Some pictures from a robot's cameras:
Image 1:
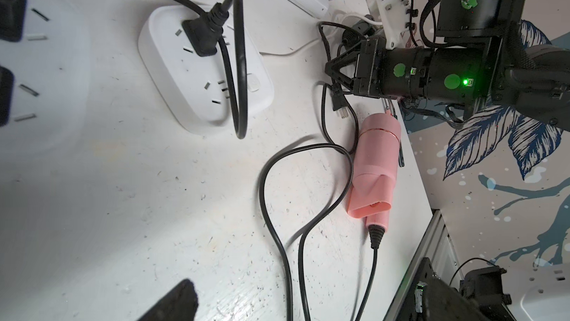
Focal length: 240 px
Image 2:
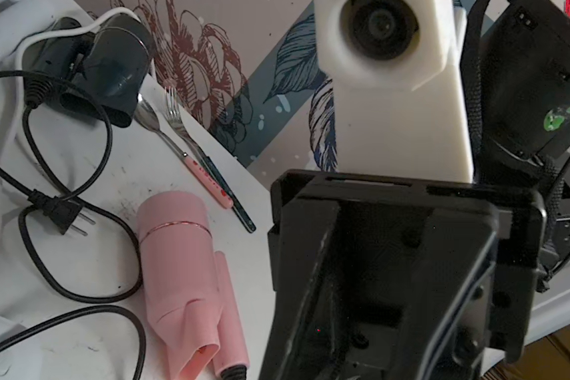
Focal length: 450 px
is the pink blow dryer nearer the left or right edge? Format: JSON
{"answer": "left"}

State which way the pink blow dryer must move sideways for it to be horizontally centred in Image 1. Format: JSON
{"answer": "left"}

